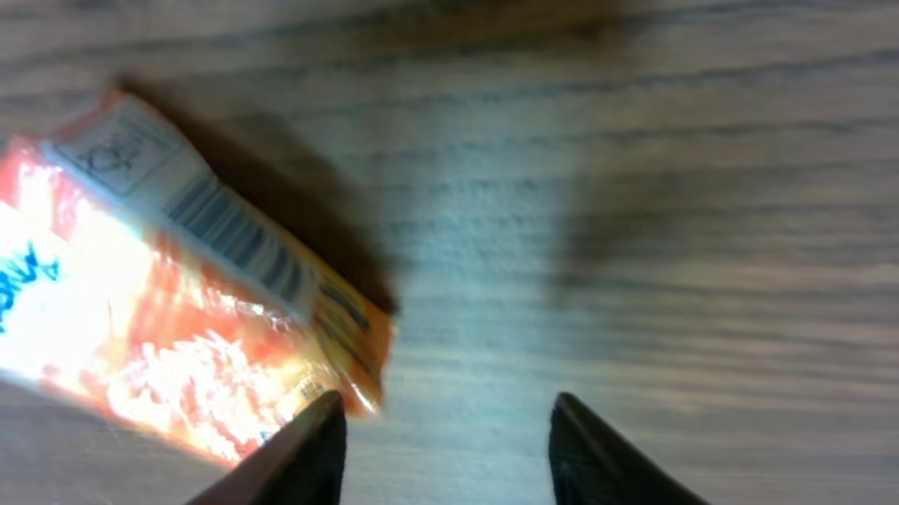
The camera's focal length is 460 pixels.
Were the barcode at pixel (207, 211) exchanged with an item placed at the very middle of the picture, in which direction, right or left, would the barcode be carried?
A. right
B. left
A

Fill the blank with right or left so the sentence is correct for the camera view: 'The gripper is not to the ___ of the barcode.'
A. left
B. right
A

